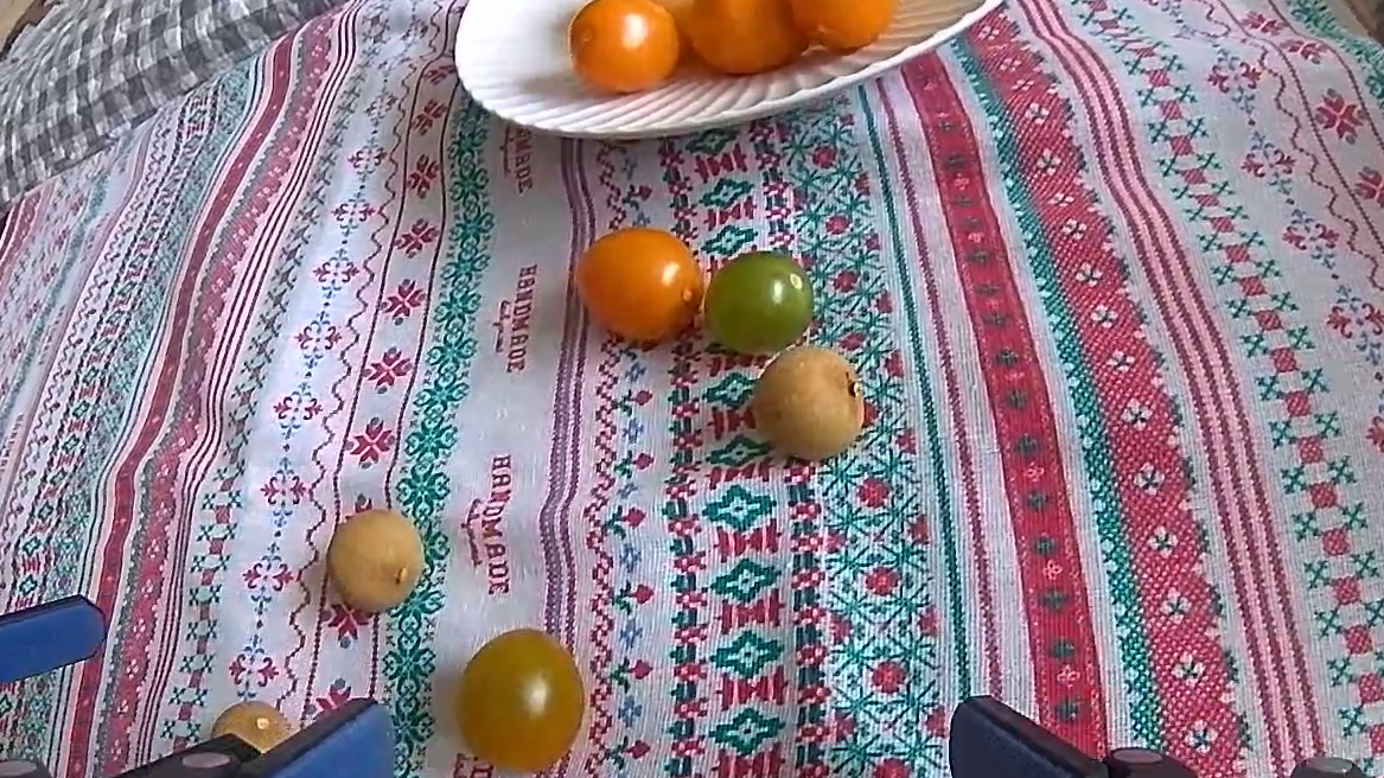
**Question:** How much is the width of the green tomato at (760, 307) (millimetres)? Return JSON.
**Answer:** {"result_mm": 27}

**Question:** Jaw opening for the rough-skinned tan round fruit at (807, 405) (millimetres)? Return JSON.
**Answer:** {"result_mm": 24}

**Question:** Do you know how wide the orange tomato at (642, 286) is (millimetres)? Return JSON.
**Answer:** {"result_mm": 31}

